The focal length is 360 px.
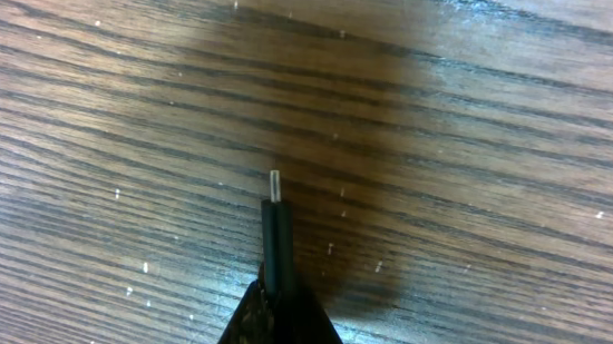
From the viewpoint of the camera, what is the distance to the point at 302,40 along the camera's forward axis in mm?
82

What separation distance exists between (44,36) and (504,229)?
0.125 m

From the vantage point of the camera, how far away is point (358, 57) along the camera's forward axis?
0.266 feet

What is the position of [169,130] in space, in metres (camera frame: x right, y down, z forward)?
(-0.035, -0.011, 0.092)

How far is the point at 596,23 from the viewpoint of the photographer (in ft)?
0.243

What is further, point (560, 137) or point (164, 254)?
point (164, 254)

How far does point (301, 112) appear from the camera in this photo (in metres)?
0.086

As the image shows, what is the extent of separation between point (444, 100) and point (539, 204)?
1.30 inches

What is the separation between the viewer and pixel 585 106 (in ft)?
0.257

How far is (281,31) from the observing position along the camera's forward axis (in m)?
0.082

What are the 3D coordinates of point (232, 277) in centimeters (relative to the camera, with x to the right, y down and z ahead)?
(-2.1, 3.0, 10.1)

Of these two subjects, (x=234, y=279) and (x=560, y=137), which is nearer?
(x=560, y=137)

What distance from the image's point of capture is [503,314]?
9.4 cm

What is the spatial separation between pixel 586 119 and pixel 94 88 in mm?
116

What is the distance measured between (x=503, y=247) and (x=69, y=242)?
12.0cm

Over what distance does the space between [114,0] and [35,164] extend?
2.08 inches

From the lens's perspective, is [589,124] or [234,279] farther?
[234,279]

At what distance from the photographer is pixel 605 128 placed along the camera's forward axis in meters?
0.079

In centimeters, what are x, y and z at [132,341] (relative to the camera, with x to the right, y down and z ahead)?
(-5.6, 5.4, 11.3)

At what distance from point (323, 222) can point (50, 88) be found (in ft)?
0.266

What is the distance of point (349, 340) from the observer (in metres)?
0.102
